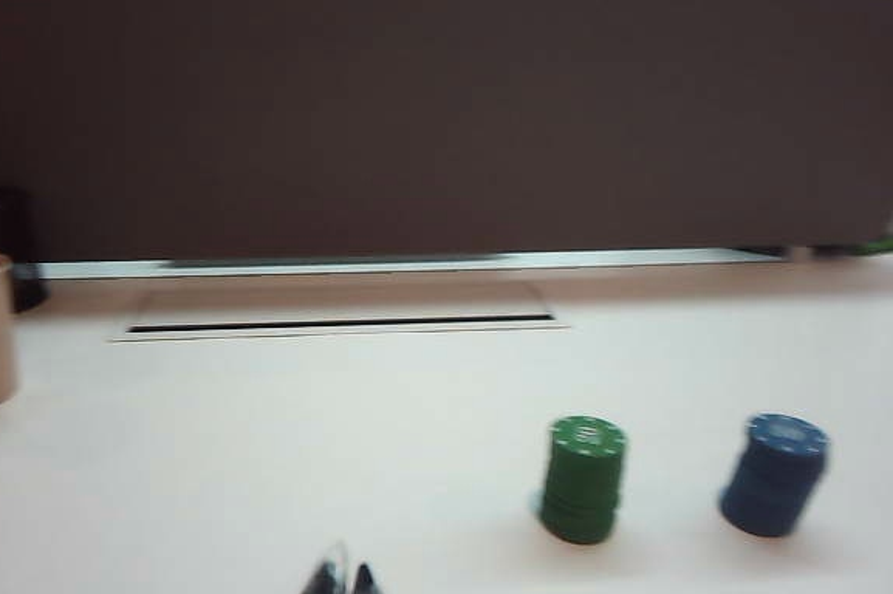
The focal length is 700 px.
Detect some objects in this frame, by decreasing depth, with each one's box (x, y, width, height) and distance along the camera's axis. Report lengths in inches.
- green poker chip stack: [539, 416, 86, 128]; 13.7 in
- blue poker chip stack: [720, 413, 108, 124]; 13.6 in

